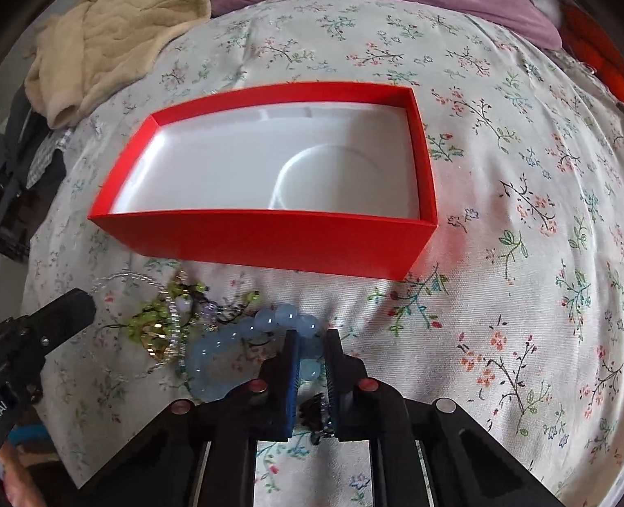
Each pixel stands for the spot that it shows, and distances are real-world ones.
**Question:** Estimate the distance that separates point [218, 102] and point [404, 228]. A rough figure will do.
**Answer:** 0.14 m

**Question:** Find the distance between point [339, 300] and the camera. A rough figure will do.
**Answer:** 0.13 m

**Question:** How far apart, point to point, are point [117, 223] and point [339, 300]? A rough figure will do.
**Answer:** 0.13 m

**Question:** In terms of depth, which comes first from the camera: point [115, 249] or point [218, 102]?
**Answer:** Point [218, 102]

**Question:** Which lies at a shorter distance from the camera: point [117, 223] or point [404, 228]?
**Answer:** Point [404, 228]

